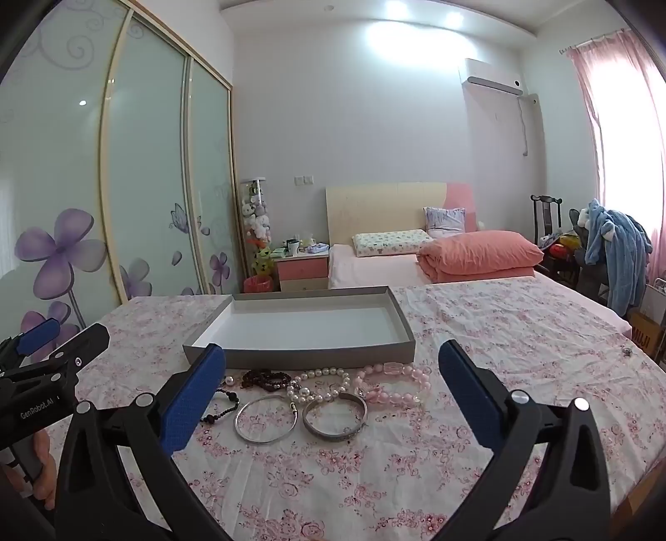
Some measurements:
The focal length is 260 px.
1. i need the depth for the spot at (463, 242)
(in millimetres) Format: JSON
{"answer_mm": 1300}
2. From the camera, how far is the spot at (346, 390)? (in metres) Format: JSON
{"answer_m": 0.274}
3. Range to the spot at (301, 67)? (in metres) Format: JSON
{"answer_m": 1.987}
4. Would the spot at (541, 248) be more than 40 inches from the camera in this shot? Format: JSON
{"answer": true}
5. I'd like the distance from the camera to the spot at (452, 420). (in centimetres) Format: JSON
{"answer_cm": 20.6}
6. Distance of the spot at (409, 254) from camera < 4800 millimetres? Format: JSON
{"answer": true}
